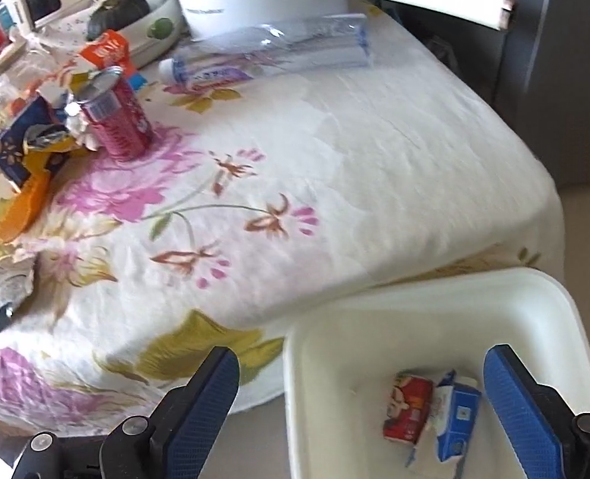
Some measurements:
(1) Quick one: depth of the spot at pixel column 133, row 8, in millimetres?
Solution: 417 millimetres
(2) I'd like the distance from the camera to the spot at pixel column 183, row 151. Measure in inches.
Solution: 12.7 inches
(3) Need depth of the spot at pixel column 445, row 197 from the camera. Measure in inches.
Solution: 9.3 inches
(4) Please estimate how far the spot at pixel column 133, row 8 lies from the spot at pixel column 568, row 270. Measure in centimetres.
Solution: 79.0 centimetres
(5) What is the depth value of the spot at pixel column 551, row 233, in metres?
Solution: 0.231 metres
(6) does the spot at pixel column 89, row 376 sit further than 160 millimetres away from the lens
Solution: Yes
